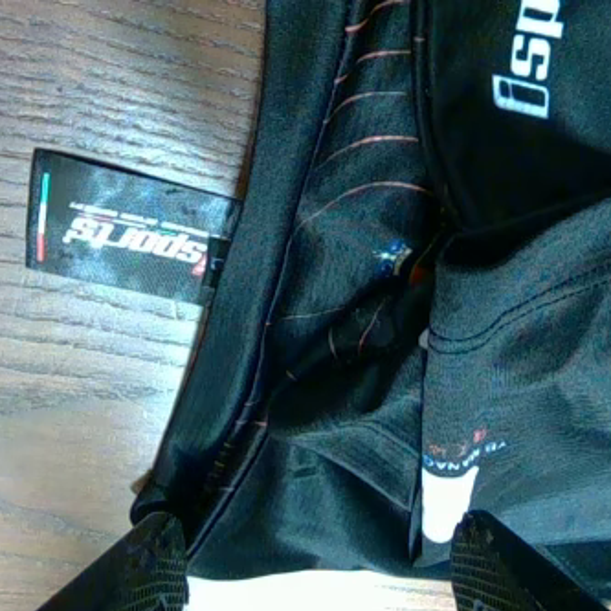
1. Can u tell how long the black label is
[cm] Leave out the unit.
5
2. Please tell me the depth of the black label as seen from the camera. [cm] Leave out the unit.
14
